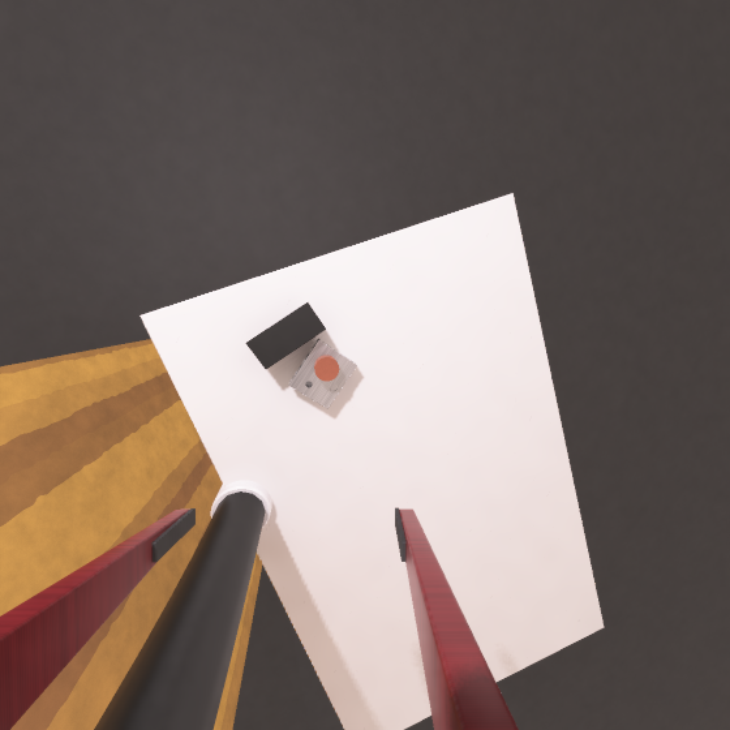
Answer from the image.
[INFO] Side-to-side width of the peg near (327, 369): 4 cm
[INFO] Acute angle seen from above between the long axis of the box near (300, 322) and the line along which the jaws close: 33°
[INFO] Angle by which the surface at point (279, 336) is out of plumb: 90°
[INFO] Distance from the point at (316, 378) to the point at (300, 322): 9 cm
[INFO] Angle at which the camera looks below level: 76°
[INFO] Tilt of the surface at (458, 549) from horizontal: 0°
